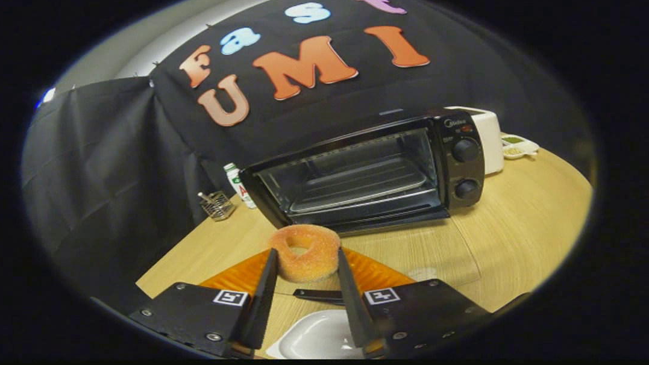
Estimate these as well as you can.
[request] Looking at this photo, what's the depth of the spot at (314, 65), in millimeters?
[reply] Approx. 788 millimeters.
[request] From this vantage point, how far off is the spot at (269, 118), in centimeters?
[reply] Approx. 98.1 centimeters.
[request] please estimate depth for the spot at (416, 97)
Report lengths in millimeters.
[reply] Approx. 776 millimeters.
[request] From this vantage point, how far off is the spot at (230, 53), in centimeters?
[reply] Approx. 80.0 centimeters.
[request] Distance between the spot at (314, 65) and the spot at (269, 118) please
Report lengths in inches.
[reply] Approx. 16.0 inches.
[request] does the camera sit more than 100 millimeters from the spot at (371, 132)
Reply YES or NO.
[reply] YES.
